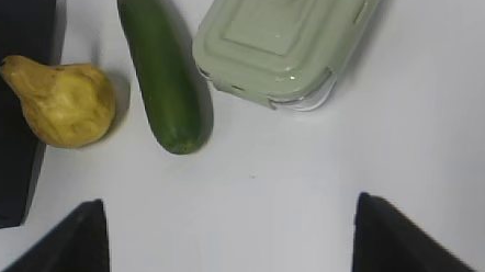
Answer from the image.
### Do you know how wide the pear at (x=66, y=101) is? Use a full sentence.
A gripper closing on the pear at (x=66, y=101) needs an opening of about 8.1 cm.

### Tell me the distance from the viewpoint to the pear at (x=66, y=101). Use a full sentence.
Relative to the camera, the pear at (x=66, y=101) sits at a depth of 39.3 cm.

